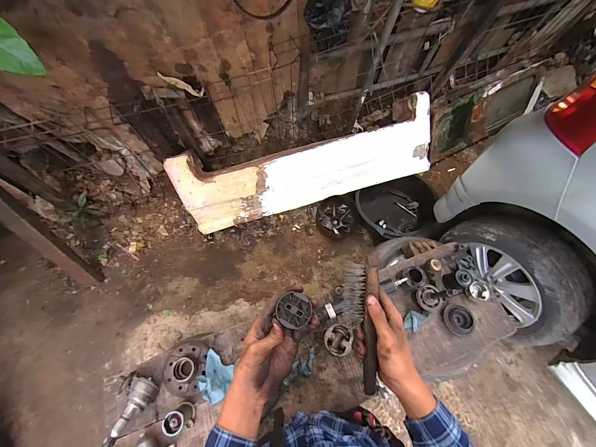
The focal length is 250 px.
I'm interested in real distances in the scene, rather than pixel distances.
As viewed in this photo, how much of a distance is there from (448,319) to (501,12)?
1.59 meters

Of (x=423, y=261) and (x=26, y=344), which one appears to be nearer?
(x=423, y=261)

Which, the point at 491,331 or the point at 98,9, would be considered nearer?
the point at 98,9

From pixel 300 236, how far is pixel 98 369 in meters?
1.15

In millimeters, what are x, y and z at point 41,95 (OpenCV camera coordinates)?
(-857, -428, 845)

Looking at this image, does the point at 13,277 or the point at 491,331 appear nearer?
the point at 491,331

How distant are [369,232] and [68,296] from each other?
1.65 meters

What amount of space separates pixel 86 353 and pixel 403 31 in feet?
7.05

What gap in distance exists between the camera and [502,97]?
160.7cm

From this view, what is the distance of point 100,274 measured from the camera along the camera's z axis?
131.8 cm

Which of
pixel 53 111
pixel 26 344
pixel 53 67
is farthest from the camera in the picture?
pixel 26 344

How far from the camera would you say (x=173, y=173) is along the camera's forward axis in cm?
115.2

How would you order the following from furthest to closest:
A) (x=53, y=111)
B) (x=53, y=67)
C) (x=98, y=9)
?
(x=53, y=111), (x=53, y=67), (x=98, y=9)

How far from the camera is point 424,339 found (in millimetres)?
827

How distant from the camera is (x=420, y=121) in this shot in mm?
1326

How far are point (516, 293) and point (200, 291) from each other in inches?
57.25

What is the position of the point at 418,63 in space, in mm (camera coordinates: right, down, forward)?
(676, -899, 1420)

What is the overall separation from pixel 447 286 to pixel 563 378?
1.967 feet

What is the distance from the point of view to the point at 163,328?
1.25 m

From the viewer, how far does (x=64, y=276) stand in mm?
1326

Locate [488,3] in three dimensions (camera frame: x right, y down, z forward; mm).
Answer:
(858, -988, 1139)

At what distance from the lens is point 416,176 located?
146.3 cm

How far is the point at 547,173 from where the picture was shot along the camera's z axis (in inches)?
33.10
